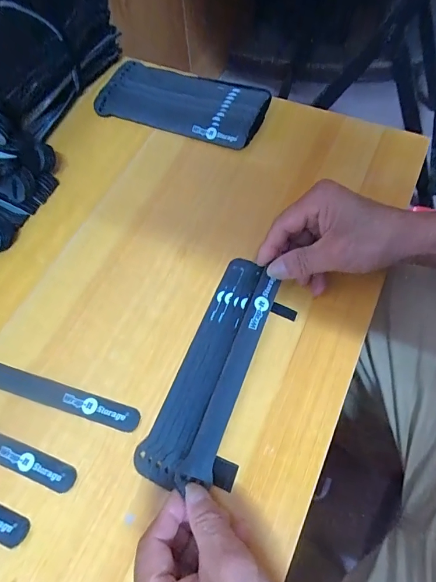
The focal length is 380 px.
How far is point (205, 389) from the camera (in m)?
0.30
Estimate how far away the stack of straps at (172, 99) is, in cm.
45.3
